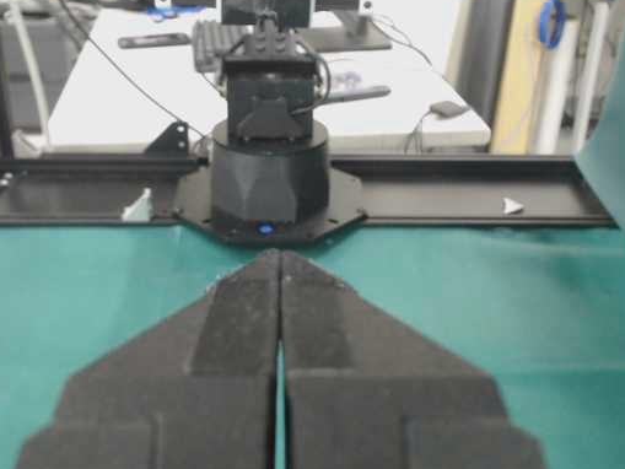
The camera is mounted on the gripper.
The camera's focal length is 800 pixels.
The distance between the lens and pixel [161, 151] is 940 millimetres.
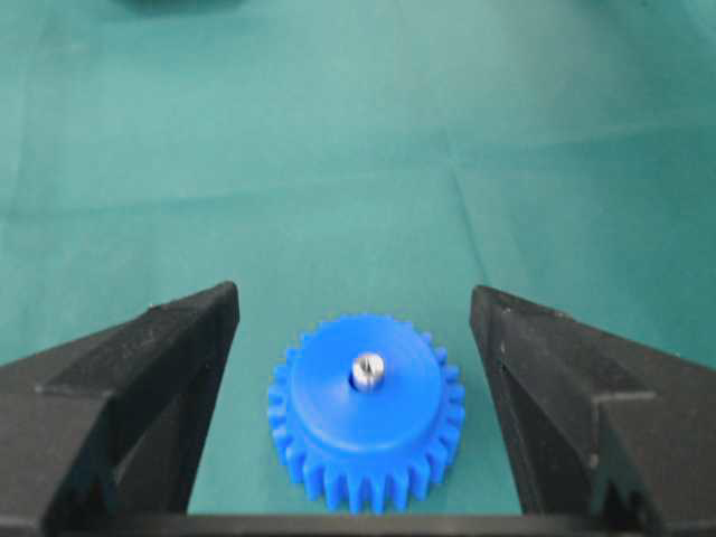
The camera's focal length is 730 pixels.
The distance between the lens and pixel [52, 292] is 357 millimetres.
